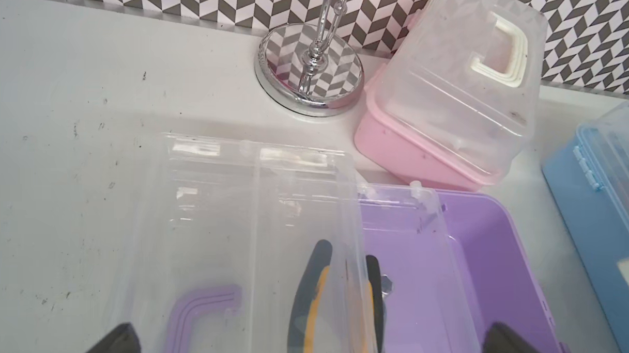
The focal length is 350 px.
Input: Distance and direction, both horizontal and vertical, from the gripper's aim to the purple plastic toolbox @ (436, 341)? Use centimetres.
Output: Go 13.5 centimetres to the right and 21.5 centimetres down.
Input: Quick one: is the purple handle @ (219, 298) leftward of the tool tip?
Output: yes
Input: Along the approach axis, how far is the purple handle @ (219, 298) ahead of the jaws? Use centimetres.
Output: 13.9 centimetres ahead.
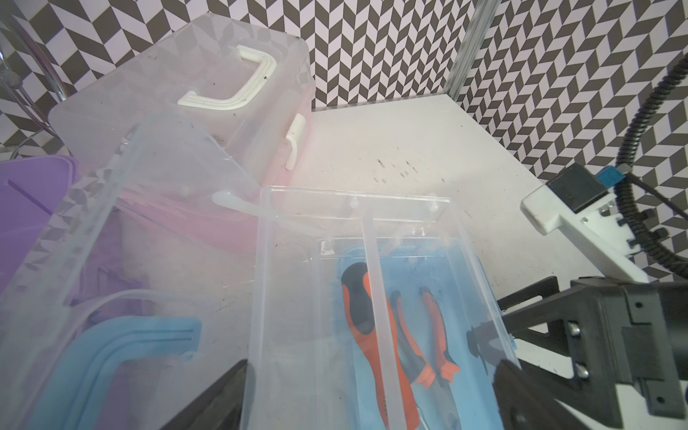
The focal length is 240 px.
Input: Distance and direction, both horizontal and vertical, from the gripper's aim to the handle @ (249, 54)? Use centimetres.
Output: Go 12.7 centimetres to the left and 12.8 centimetres up.
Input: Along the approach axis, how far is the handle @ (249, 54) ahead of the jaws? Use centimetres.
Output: 27.0 centimetres ahead.
